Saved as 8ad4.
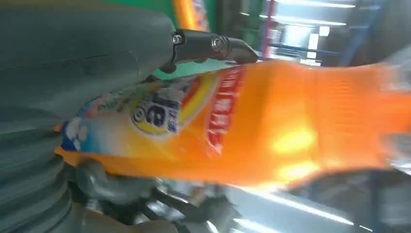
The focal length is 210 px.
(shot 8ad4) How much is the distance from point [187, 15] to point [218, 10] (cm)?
I'd say 36.7 cm.
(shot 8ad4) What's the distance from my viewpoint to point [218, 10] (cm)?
The camera is 81.0 cm from point [218, 10].
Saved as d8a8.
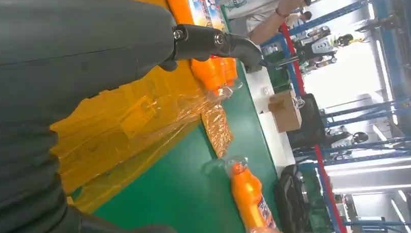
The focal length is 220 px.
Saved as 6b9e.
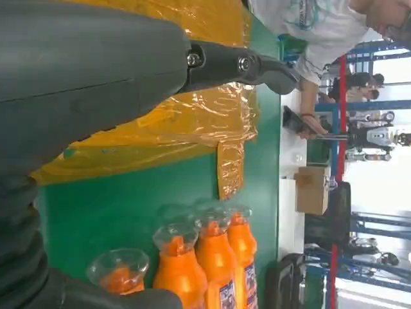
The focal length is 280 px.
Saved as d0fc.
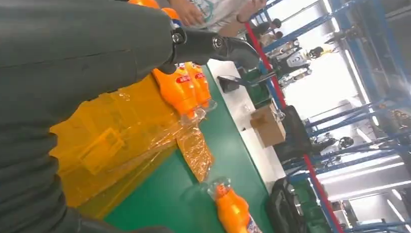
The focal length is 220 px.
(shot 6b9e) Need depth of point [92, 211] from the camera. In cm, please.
30.6 cm or so.
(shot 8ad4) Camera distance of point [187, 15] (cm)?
Estimated at 49.8 cm.
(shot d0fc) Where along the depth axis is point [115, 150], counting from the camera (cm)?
Its depth is about 32.9 cm.
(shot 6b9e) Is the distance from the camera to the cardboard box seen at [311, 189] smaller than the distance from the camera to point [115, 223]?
no
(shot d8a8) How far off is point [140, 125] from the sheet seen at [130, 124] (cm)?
It comes to 2.1 cm.
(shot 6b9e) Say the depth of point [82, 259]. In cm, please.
The depth is 29.6 cm.
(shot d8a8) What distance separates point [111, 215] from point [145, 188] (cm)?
Somewhere around 6.5 cm.
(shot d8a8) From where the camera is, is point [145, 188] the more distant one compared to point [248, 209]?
no
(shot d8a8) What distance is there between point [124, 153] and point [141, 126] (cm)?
Best guess: 5.1 cm.
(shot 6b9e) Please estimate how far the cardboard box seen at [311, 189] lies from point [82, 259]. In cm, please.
Looks like 105.7 cm.
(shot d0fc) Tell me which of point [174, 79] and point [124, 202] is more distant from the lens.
Point [174, 79] is the farther one.
